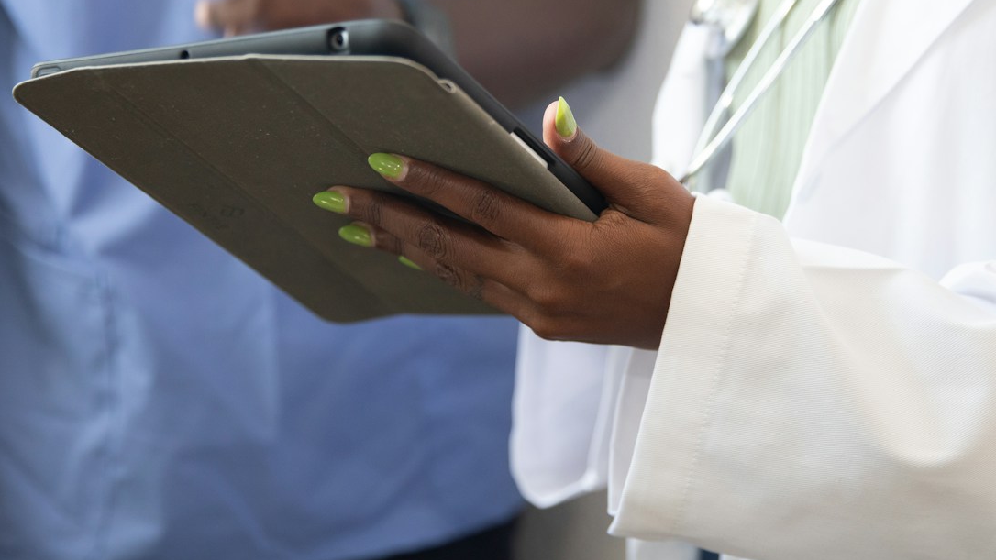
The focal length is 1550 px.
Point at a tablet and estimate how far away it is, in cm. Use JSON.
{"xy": [299, 148], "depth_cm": 56.8}
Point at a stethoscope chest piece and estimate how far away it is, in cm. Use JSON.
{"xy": [728, 9], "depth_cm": 79.4}
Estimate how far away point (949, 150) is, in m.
0.667
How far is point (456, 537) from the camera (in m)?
0.989
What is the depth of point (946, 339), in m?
0.579
